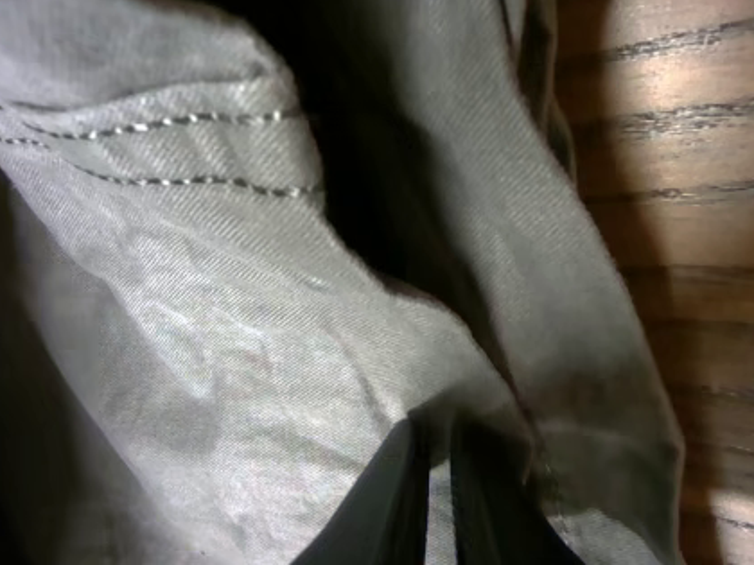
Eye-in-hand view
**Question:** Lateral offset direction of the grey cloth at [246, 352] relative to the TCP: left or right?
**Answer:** Left

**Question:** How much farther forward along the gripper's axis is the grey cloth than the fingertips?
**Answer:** 1.7 centimetres

